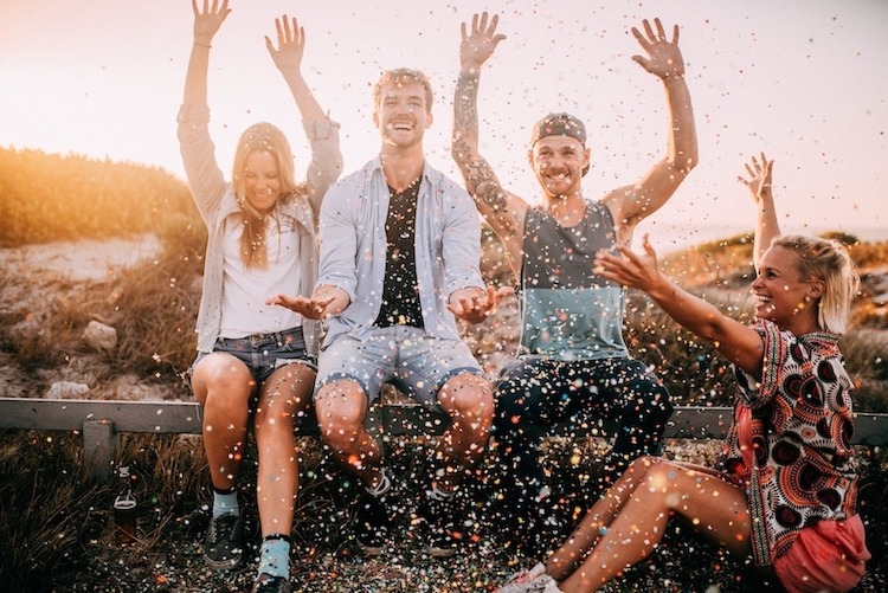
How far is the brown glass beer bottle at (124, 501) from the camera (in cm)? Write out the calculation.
Edges: (124, 466), (124, 545)
True size ≈ 37.1 cm
Apparent size = 545 - 466 = 79 px
Focal length ≈ 670 px
Distance = focal length · true size / apparent size = 670 · 37.1 / 79 = 314.6 cm
